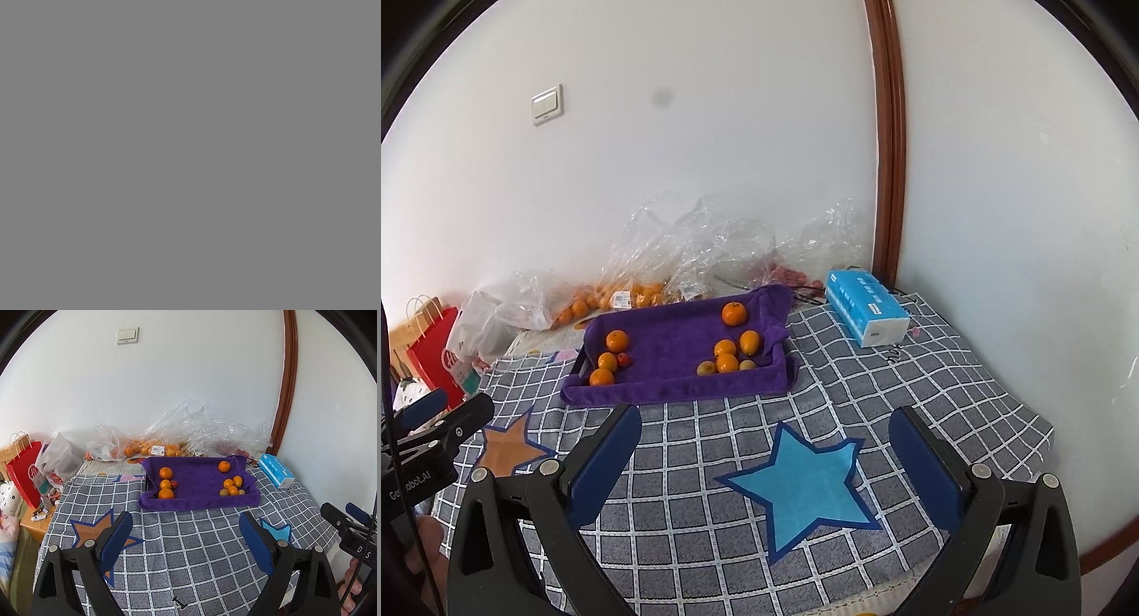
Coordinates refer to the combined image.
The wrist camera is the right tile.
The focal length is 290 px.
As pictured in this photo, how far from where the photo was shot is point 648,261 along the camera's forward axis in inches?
22.94

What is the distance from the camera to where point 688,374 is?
41.9cm

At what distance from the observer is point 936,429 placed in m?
0.30

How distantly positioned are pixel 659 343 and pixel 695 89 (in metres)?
0.53

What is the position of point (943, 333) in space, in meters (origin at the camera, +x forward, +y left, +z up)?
(0.479, -0.336, -0.019)

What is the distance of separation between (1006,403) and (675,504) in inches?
19.53

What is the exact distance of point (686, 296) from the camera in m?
0.57

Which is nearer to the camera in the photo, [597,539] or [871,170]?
[597,539]

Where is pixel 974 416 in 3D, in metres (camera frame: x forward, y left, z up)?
(0.306, -0.283, -0.126)

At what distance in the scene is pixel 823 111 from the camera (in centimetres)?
52.9

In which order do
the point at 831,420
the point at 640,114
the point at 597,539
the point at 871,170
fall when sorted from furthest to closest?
the point at 871,170 > the point at 640,114 > the point at 831,420 > the point at 597,539

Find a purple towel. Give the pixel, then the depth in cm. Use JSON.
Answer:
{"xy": [675, 346], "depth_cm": 47.7}

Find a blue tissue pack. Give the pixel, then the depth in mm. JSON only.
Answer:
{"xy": [867, 310], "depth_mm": 428}

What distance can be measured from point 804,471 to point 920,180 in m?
0.62

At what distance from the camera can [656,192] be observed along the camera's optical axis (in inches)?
22.43

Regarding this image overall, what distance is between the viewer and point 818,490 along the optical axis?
0.27 m

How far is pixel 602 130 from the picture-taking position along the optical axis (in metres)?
0.46

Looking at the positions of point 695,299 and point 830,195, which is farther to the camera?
point 830,195

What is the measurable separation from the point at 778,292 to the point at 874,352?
0.21 metres
